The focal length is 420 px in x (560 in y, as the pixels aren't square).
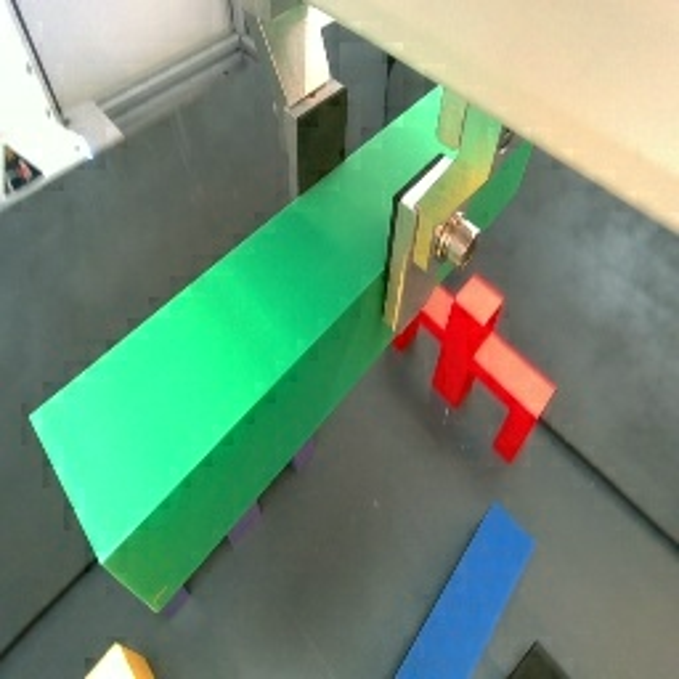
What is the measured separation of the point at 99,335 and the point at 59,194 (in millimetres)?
85

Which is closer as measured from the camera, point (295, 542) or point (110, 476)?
point (110, 476)

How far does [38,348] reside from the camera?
1.017 ft

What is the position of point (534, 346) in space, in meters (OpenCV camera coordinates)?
(0.200, 0.003, 0.408)

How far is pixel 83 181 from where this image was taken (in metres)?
0.32

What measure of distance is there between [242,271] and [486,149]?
70 millimetres

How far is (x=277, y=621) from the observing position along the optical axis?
0.32m

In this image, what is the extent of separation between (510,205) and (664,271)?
13.3cm

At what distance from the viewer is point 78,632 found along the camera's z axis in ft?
1.04

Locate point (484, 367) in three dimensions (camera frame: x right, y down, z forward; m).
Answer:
(0.129, 0.016, 0.351)

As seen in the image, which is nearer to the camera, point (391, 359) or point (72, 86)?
point (391, 359)

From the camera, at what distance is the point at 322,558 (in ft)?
1.12

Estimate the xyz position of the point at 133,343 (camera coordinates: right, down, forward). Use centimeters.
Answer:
(-5.2, 0.0, 10.9)

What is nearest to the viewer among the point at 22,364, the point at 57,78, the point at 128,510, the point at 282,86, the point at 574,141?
the point at 574,141

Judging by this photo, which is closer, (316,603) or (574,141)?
(574,141)

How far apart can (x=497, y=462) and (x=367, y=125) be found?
0.993ft

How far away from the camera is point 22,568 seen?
0.31 metres

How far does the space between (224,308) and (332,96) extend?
0.06 metres

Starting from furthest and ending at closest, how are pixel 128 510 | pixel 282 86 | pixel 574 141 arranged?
pixel 282 86 → pixel 128 510 → pixel 574 141

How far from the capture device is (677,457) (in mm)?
341

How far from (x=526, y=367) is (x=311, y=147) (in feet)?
0.92

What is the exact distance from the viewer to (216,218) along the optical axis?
1.256 feet

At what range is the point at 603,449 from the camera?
1.210 feet
